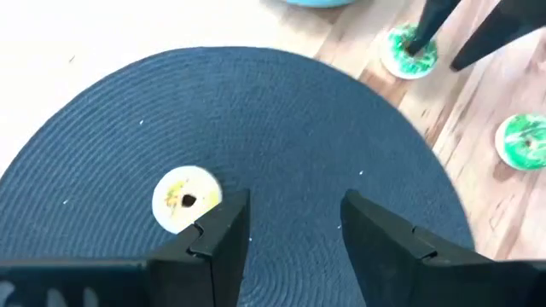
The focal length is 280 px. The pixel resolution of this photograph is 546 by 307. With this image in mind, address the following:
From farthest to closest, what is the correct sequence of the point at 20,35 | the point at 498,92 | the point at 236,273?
the point at 498,92 → the point at 20,35 → the point at 236,273

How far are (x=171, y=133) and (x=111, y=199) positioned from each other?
0.07m

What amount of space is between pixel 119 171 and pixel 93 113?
5.3 centimetres

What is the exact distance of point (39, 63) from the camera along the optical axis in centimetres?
22.6

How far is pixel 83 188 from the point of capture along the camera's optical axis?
213mm

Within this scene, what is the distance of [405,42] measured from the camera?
0.24 meters

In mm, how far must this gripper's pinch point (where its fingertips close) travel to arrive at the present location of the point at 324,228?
124

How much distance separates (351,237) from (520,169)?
237 mm

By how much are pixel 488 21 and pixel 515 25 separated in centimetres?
1.9

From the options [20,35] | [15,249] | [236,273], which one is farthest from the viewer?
[20,35]

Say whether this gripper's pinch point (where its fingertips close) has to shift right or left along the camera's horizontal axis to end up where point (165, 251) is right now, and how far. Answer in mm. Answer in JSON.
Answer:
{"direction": "left", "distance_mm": 34}

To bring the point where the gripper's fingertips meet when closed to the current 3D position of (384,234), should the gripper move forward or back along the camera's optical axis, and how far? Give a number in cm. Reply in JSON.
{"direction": "back", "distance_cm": 3.7}

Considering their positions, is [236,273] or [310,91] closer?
[236,273]

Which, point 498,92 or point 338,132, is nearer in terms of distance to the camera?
point 338,132

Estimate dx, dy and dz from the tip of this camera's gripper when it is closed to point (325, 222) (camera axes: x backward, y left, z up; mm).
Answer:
(-115, -31, -35)

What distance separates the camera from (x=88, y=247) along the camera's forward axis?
20.7cm

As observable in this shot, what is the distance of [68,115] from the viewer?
221 millimetres

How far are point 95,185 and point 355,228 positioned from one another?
0.684ft

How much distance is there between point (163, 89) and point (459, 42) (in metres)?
0.28

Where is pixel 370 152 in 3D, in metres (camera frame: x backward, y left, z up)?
(-0.236, -0.082, 0.003)

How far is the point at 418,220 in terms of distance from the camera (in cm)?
23.0

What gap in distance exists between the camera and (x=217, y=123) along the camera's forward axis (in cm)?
23.0

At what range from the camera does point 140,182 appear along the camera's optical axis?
8.57 inches

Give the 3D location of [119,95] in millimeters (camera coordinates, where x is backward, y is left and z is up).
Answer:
(-227, 128, 50)

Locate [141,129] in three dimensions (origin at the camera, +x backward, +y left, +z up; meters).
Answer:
(-0.224, 0.109, 0.022)

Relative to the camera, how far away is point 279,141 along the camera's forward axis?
0.23 metres
